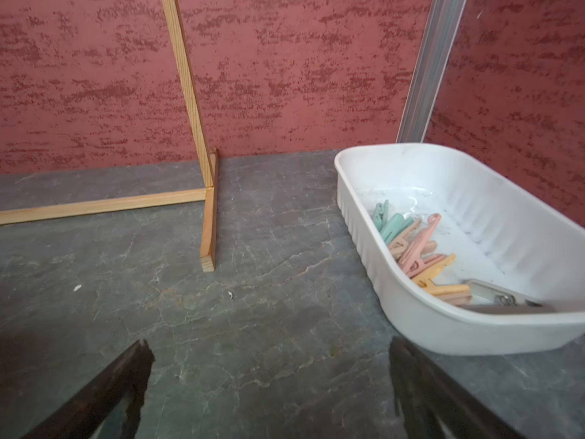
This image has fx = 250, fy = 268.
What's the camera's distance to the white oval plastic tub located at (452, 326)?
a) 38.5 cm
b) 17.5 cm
b
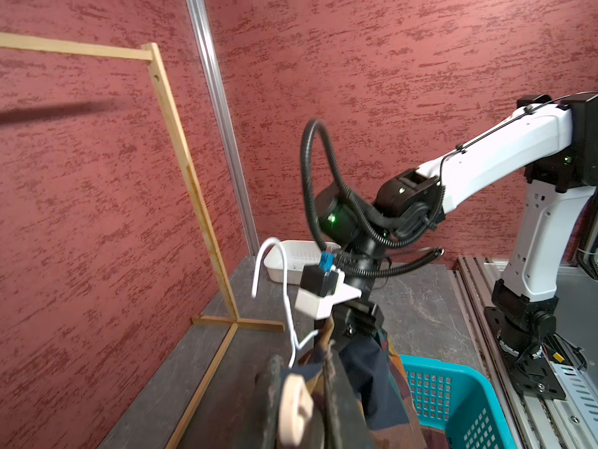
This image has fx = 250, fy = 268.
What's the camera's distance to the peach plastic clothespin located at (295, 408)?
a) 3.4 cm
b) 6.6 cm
b
